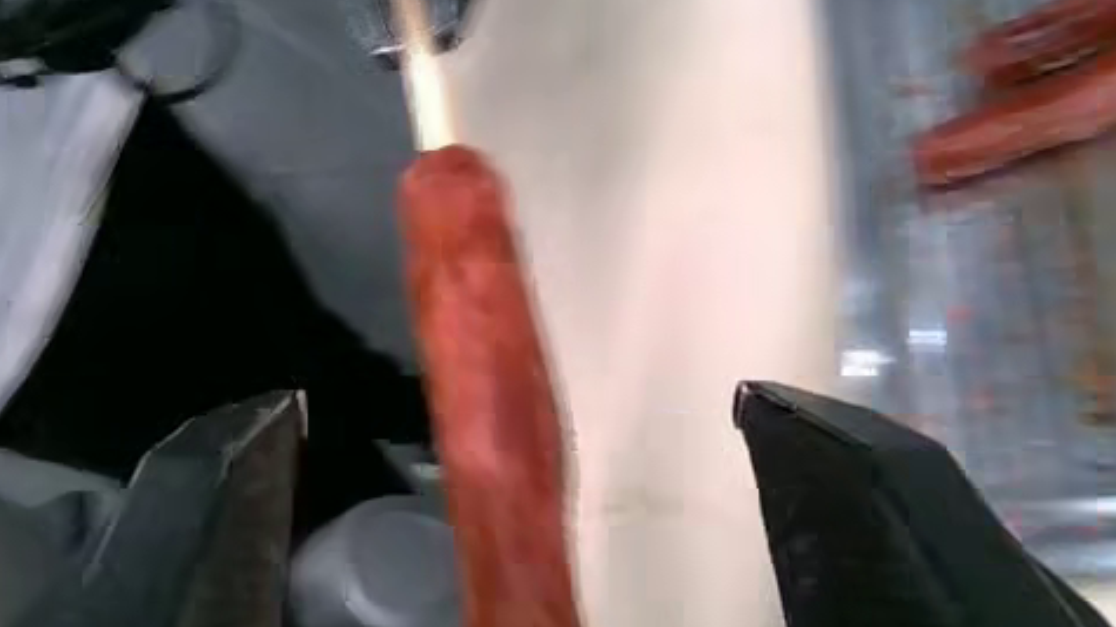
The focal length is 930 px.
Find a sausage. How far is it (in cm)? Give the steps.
Location: (499, 430)
Endpoints: (453, 524), (565, 507)
Size in pixels = √((565 − 453)² + (524 − 507)²) = 113 px
Real size ≈ 1.3 cm
Depth = focal length × real size / size in pixels = 930 × 1.3 / 113 = 10.7 cm
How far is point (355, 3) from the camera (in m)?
0.15
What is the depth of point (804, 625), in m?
0.09
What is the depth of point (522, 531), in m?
0.10
